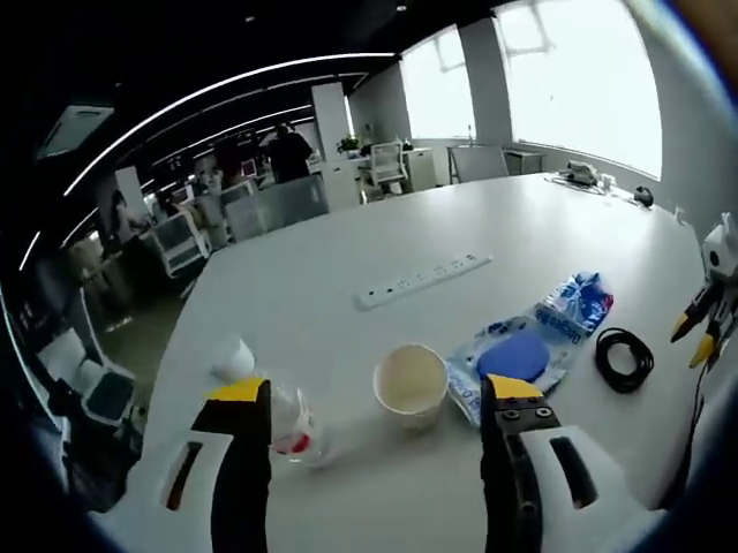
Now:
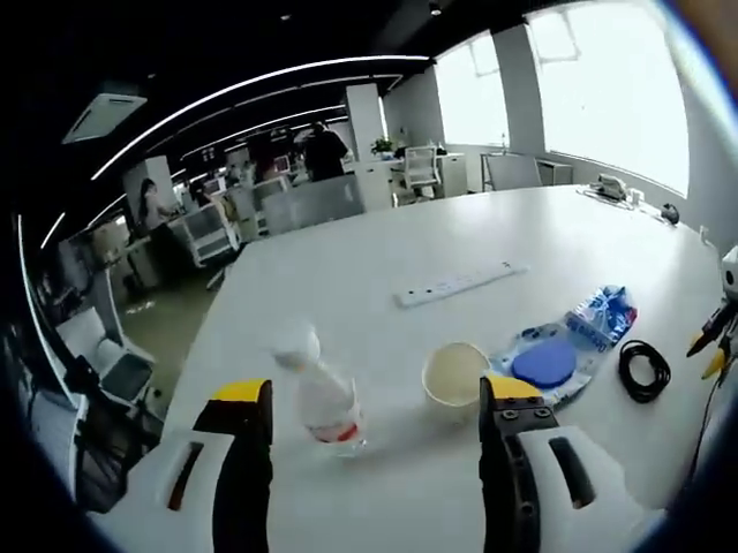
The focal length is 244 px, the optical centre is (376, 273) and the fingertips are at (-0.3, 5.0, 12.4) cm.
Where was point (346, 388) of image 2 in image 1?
[290, 399]
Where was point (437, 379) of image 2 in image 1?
[390, 385]
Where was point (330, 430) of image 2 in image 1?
[281, 441]
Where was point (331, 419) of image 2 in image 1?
[281, 431]
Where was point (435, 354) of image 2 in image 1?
[388, 358]
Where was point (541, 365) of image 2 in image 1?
[510, 361]
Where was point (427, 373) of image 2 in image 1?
[379, 380]
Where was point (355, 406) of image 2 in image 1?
[302, 416]
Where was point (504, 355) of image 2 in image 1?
[469, 353]
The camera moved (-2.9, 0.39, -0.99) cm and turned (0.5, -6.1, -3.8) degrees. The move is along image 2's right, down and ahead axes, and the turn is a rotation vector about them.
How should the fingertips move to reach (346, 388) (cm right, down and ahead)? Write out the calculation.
Same point in image 1: (290, 399)
Lens distortion: too large to triangulate
Depth by eye ≈ 16.4 cm
Right of the camera ≈ -2.2 cm
Down from the camera ≈ 8.5 cm
From the fingertips = (right, down, depth) − fingertips = (-2.2, 8.5, 16.4) − (-0.3, 5.0, 12.4) = (-1.9, 3.5, 4.0) cm
Between the fingers? no
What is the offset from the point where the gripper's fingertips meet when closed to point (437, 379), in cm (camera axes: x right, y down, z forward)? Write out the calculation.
Same point in image 1: (390, 385)
Lens distortion: too large to triangulate
Depth by eye ≈ 22.5 cm
Right of the camera ≈ 6.2 cm
Down from the camera ≈ 10.7 cm
From the fingertips = (right, down, depth) − fingertips = (6.2, 10.7, 22.5) − (-0.3, 5.0, 12.4) = (6.5, 5.7, 10.1) cm
Between the fingers? no
